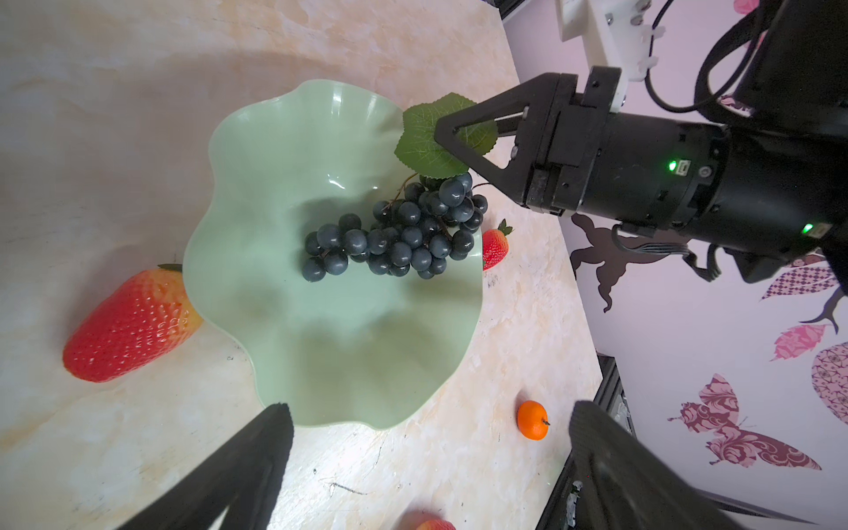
1. If this photo were flipped upside down, would the green leaf at (419, 151) appear above the red strawberry at (145, 319)?
No
2. Of the red strawberry at (145, 319) and the green leaf at (419, 151), how many sit further left in the photo than the green leaf at (419, 151): one or none?
One
3. With y growing downward, would a filter keeping objects whose y is greater than the y of the orange-coloured fruit at (534, 424) keep the red strawberry at (145, 319)?
No
4. Suppose the arm on whichever side of the frame is closer handles the red strawberry at (145, 319). Is that the left-side arm?
Yes
